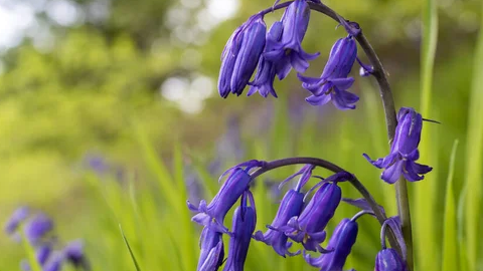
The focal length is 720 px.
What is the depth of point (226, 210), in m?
0.16
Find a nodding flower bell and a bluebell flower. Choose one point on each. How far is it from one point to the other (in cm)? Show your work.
Nodding flower bell: pixel (285, 215), depth ≈ 16.5 cm
Bluebell flower: pixel (240, 237), depth ≈ 16.3 cm
Gap across the image ≈ 1.1 cm
Depth gap = 16.5 - 16.3 = 0.2 cm
Total distance = √(gap across the image² + depth gap²) = √(1.1² + 0.2²) = 1.1 cm
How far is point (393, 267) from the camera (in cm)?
15.9
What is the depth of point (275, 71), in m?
0.17
